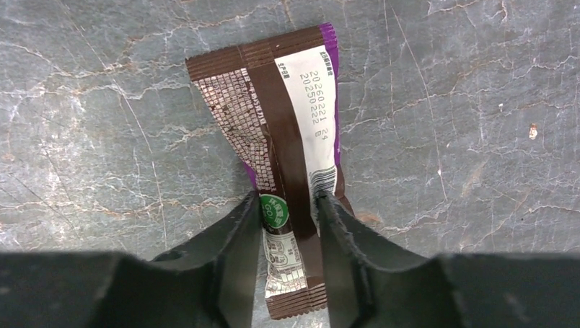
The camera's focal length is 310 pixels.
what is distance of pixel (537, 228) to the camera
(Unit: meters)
0.222
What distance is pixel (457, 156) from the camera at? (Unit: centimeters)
18.4
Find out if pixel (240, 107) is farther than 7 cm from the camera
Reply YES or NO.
YES.
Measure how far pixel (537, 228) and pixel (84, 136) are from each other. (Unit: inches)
11.2
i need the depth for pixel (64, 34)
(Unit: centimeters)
11.7
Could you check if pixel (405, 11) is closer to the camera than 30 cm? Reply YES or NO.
YES.
